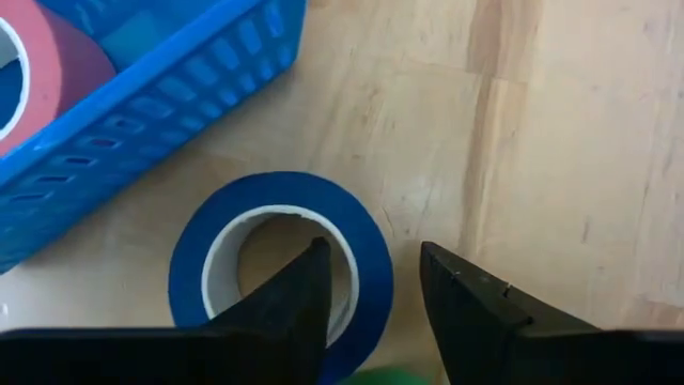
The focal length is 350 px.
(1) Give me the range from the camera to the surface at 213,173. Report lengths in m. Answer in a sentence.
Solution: The range from the camera to the surface at 213,173 is 0.12 m.
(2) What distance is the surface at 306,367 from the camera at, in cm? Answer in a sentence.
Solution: In this image, the depth of the surface at 306,367 is roughly 7 cm.
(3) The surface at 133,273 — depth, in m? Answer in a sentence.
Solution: Seen from the camera, the surface at 133,273 lies at a depth of 0.12 m.
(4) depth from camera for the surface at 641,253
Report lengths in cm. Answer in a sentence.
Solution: From where the picture was taken, the surface at 641,253 is about 12 cm away.
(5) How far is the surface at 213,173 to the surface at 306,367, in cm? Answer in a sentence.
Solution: In the real scene, the surface at 213,173 and the surface at 306,367 are separated by 8 cm, point to point.
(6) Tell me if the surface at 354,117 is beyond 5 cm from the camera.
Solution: yes
